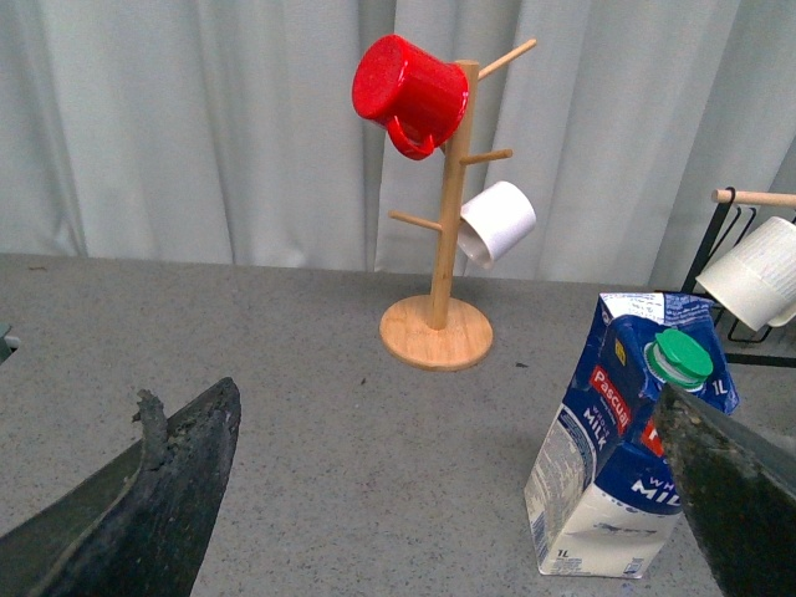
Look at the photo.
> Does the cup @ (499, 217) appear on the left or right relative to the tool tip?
right
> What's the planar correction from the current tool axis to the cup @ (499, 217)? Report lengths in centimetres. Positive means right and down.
[9.2, 10.3]
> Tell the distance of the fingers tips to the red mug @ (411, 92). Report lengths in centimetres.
32.1
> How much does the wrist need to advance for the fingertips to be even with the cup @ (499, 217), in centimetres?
39.3
